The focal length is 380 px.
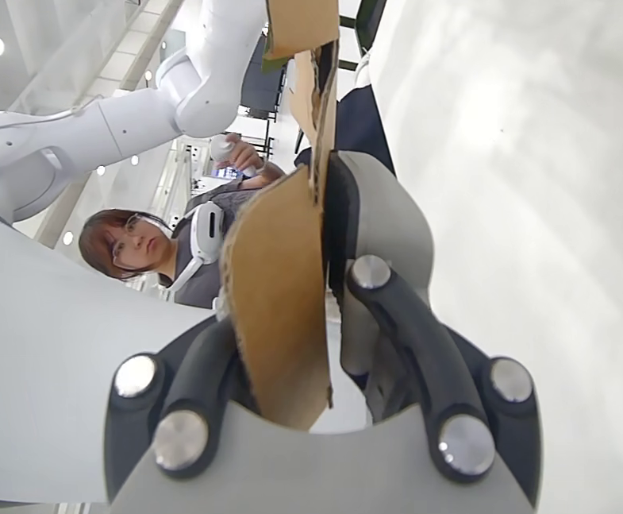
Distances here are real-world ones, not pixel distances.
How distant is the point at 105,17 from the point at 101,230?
239.09 inches

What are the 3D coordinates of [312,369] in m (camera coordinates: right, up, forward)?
(0.000, -0.027, 0.101)

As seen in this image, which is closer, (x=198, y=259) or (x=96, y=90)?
(x=198, y=259)

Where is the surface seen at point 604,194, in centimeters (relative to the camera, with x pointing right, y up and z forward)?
(16.1, 3.2, 19.0)

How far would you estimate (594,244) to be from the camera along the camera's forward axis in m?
0.199

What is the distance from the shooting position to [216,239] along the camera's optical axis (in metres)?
0.972

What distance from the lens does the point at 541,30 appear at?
0.224 metres

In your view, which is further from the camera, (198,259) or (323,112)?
(198,259)

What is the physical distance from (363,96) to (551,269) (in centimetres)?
49.8

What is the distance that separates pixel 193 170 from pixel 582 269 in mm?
5713

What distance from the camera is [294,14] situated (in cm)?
7.1

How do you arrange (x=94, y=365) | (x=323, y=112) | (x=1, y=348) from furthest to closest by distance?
(x=94, y=365) > (x=1, y=348) > (x=323, y=112)

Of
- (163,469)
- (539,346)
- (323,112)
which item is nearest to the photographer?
(163,469)

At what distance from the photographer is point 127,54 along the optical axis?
5.320m

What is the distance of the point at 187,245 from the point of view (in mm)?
1009

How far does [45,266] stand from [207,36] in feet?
1.028

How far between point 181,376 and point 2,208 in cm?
53.9

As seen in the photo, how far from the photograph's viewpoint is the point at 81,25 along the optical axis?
15.824 feet

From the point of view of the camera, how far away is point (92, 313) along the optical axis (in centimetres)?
41.4

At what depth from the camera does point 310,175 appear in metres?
0.086

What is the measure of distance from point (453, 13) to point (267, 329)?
394 mm

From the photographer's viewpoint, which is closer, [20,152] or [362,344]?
[362,344]

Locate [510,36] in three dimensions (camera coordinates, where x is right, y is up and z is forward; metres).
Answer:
(0.156, 0.171, 0.255)
